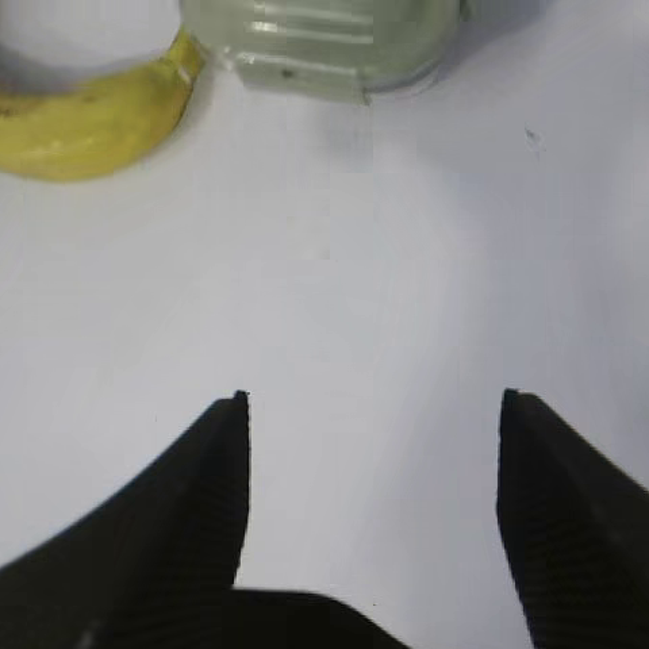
> My fingers vs the lunch box at (321, 41): how far apart, left to right?
Left 14 mm.
> Up or down in my own frame, to aim at the lunch box at (321, 41)?
Up.
> How far do I shift left or right to line up with the banana at (69, 122)?
Left 116 mm.
> how far up or down should you move the gripper, in its own frame, to line up on the banana at (69, 122)?
Up 27 mm.
> How far ahead of the fingertips, in the direction they point, is the lunch box at (321, 41)?
143 mm.
